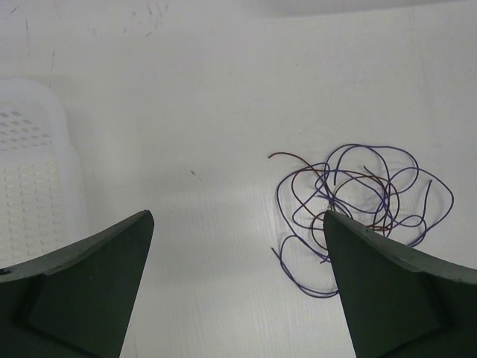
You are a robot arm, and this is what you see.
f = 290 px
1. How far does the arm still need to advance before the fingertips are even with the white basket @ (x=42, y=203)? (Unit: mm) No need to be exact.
~118 mm
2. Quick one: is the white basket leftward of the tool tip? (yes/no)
yes
